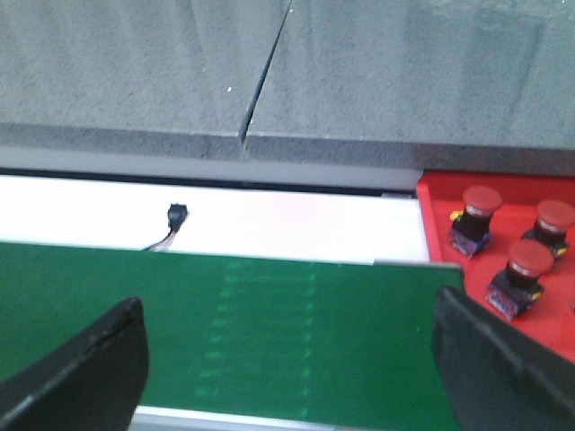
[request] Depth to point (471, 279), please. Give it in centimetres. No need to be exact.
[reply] 47 cm
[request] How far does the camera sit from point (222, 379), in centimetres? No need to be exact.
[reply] 33 cm
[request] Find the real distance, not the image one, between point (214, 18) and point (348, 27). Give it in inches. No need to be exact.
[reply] 9 in
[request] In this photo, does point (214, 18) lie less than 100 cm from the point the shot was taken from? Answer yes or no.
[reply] yes
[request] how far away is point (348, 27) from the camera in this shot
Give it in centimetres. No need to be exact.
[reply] 75 cm
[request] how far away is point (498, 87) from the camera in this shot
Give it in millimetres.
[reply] 584 mm
